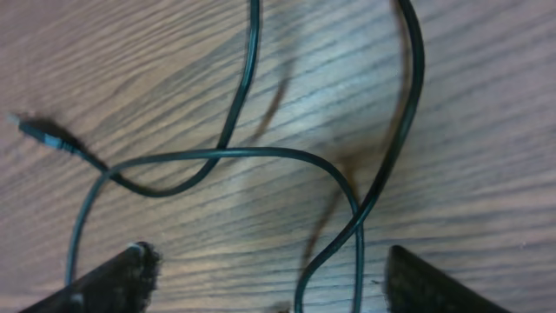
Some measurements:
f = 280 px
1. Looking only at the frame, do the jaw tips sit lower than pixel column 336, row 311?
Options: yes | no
no
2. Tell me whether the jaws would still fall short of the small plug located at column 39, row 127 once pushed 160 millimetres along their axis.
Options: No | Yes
No
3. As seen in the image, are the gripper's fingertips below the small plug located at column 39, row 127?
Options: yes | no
yes
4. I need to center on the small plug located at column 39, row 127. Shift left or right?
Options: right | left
left
